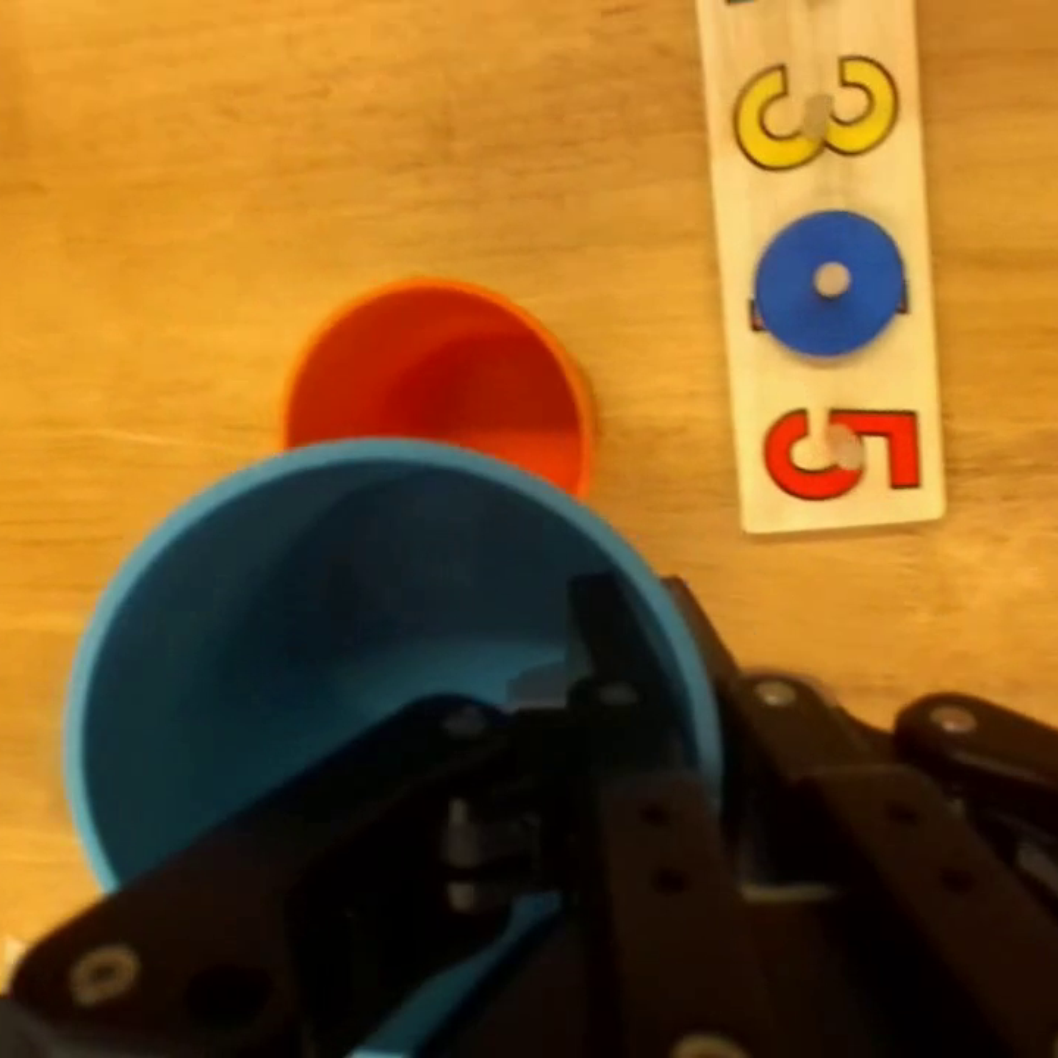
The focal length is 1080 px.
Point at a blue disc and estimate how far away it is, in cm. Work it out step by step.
Position in the image: (823, 325)
Edges: (774, 238), (884, 328)
Size in pixels = √((884 − 774)² + (328 − 238)²) = 142 px
Real size ≈ 3.8 cm
Depth = focal length × real size ÷ size in pixels = 1080 × 3.8 ÷ 142 = 28.9 cm
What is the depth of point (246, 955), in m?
0.086
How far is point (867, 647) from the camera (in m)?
0.321
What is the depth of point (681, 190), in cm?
31.3
